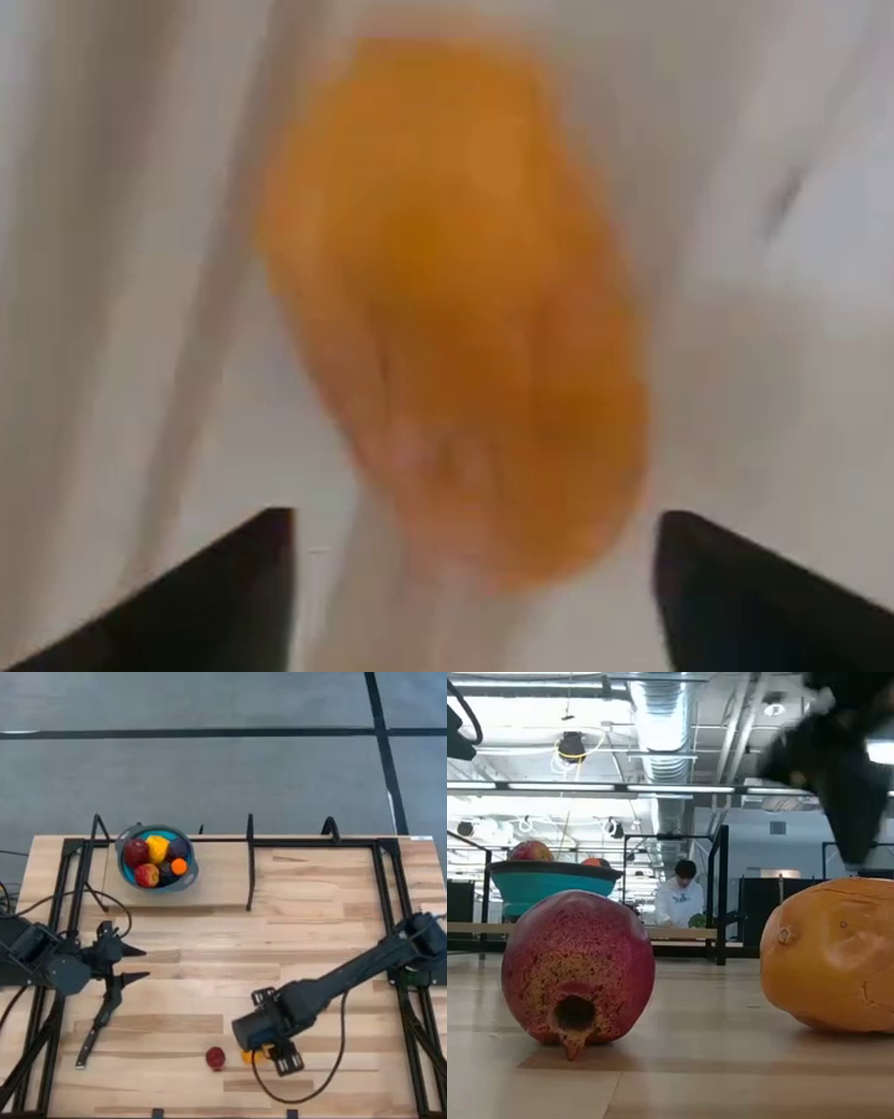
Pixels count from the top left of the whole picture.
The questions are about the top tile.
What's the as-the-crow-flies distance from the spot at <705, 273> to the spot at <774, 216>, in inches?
0.6

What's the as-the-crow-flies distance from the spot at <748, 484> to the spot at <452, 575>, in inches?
2.3

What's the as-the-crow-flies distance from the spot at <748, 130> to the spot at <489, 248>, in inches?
2.6

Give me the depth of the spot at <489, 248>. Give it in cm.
11.7

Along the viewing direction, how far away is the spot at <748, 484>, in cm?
16.4

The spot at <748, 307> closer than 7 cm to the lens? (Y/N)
N

